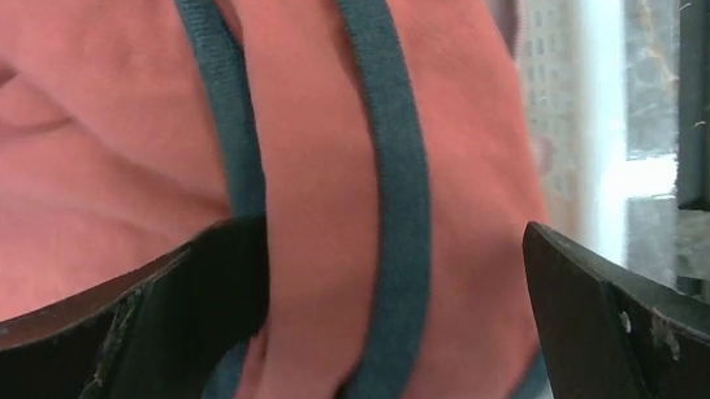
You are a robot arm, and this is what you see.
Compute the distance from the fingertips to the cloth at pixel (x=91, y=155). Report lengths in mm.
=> 88mm
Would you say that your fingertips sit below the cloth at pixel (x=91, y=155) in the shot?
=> yes
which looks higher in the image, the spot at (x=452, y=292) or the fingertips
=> the fingertips
